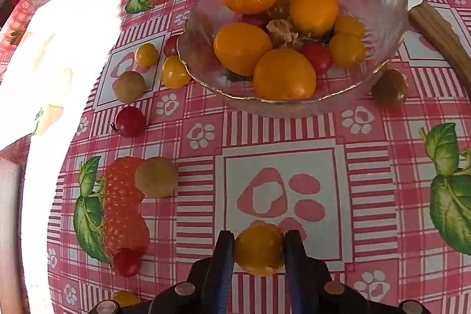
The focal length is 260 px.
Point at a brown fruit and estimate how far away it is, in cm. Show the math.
Position in the image: (156, 177)
Opposite edges: (156, 156), (156, 198)
Apparent span = 198 - 156 = 42 px
Actual span ≈ 2.5 cm
Depth = focal length * actual span / apparent span = 260 * 2.5 / 42 = 15.5 cm
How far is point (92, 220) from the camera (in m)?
0.172
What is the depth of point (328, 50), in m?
0.142
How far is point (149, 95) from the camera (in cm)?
18.7
